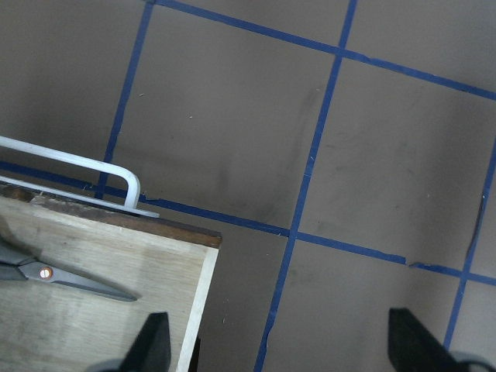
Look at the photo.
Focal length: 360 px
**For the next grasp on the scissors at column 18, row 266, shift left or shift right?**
Left

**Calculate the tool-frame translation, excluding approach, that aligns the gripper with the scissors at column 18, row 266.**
21.4 centimeters to the left, 2.7 centimeters down

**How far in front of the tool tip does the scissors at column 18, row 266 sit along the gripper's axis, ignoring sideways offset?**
14.5 centimeters

